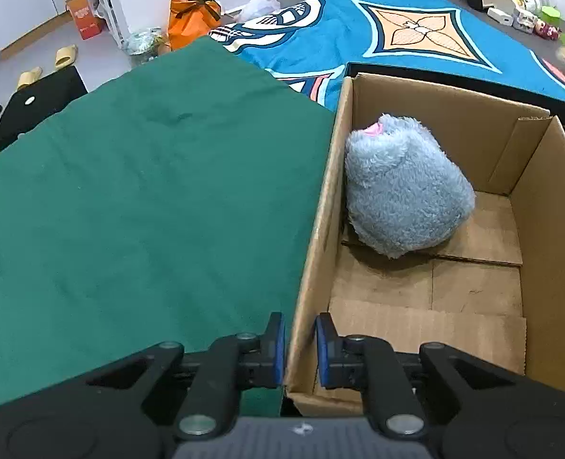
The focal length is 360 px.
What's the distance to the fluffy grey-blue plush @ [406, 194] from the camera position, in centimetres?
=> 18.6 cm
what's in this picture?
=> Black gripper fingers hover over the edge of an open box with a fluffy toy inside, beside a plain cloth-covered surface.
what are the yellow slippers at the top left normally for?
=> Wearing on your feet
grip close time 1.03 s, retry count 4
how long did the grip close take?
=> The grip close took 1.03 s.
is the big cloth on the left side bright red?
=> No, the big cloth on the left is dark green.
